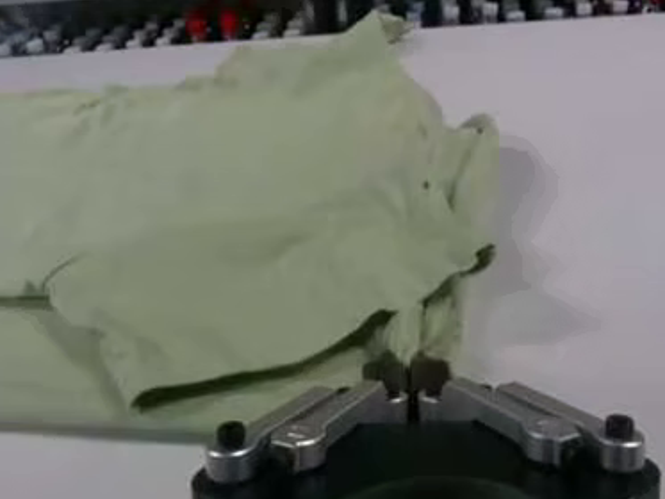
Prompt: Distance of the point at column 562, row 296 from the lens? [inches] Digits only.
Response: 10.3

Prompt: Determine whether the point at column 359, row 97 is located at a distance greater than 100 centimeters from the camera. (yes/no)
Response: No

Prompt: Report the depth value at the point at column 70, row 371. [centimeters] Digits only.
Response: 26.9

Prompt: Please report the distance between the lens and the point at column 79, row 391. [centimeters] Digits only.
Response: 25.8

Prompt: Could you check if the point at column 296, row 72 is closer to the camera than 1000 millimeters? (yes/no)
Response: Yes

